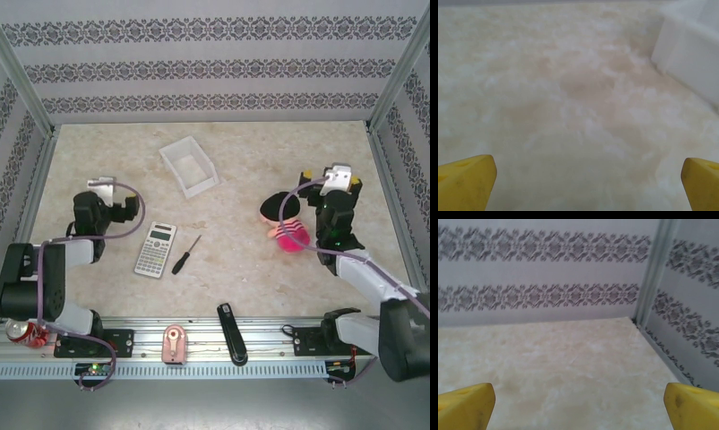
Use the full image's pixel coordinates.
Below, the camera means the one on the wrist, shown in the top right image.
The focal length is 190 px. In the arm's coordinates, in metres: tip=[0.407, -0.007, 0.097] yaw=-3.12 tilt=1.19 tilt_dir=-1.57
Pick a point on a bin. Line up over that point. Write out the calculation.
Bin: pixel (695, 53)
Spot straight below the gripper: (582, 206)
Gap right in the picture ≈ 0.123 m
Gap up in the picture ≈ 0.142 m
Picture right, in the arm's axes = (cos(yaw), sin(yaw)) = (cos(-3.12), sin(-3.12)) = (-1.000, -0.022)
Picture up, in the arm's axes = (-sin(yaw), cos(yaw)) = (0.022, -1.000)
Move = gap right · picture right + gap up · picture up = 0.123 · (-1.000, -0.022) + 0.142 · (0.022, -1.000) = (-0.120, -0.145) m
Goal = tip + move = (0.407, -0.007) + (-0.120, -0.145) = (0.287, -0.152) m
Length of the move = √((-0.120)² + (-0.145)²) = 0.188 m
Lined up before moving (within 0.02 m)? 0.188 ≥ 0.02, so no
